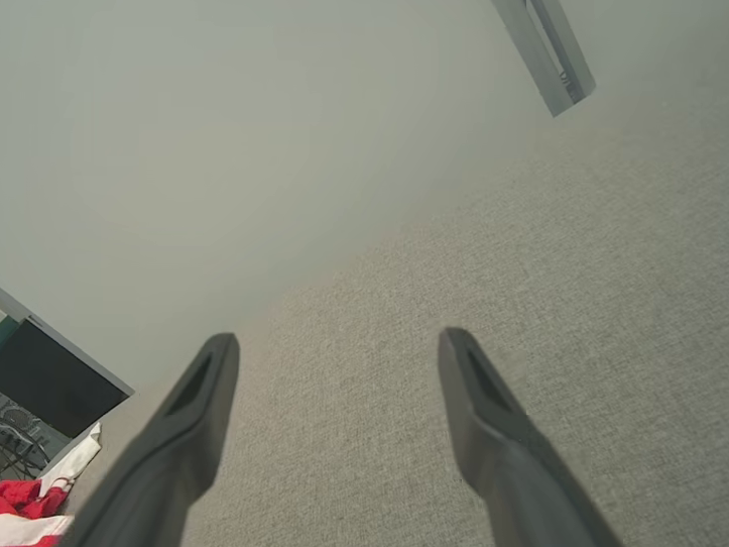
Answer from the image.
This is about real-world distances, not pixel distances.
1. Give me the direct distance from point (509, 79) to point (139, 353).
About 82.1 cm.
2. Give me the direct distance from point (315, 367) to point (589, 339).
About 19.3 cm.
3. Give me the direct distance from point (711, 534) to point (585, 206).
About 20.1 cm.
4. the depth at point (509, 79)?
About 71.9 cm.
